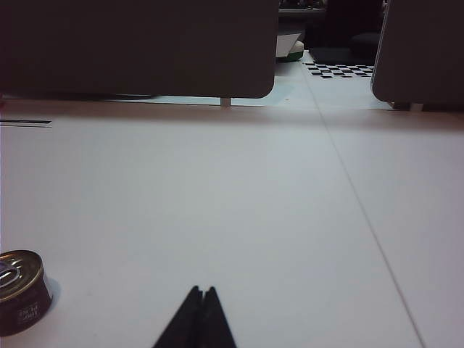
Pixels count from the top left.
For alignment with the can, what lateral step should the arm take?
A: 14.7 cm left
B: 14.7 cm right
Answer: A: 14.7 cm left
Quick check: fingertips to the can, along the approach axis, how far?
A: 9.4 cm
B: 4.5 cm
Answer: A: 9.4 cm
